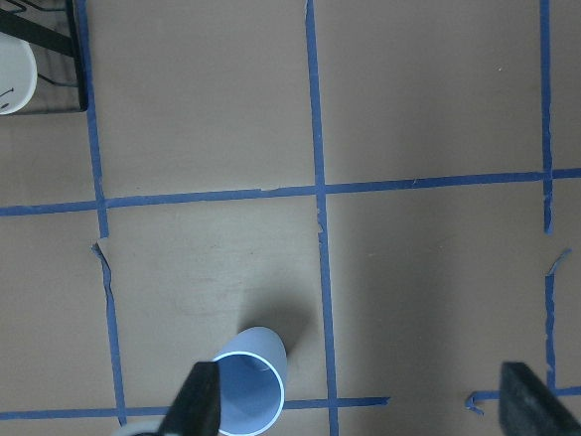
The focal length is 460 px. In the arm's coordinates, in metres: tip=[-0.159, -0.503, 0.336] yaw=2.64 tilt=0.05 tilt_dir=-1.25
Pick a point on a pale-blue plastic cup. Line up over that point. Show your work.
Pale-blue plastic cup: pixel (241, 415)
Where the gripper would land: (343, 238)
Gap right in the image ≈ -0.101 m
Gap up in the image ≈ -0.165 m
Image right, in the arm's axes = (cos(yaw), sin(yaw)) = (cos(2.64), sin(2.64)) = (-0.877, 0.481)
Image up, in the arm's axes = (-sin(yaw), cos(yaw)) = (-0.481, -0.877)
Move = gap right × image right + gap up × image up = -0.101 × (-0.877, 0.481) + (-0.165) × (-0.481, -0.877) = (0.168, 0.096) m
Target = tip + move = (-0.159, -0.503) + (0.168, 0.096) = (0.009, -0.407) m
Distance to move = √(0.168² + 0.096²) = 0.193 m
Lined up before moving (within 0.02 m)? 0.193 ≥ 0.02, so no
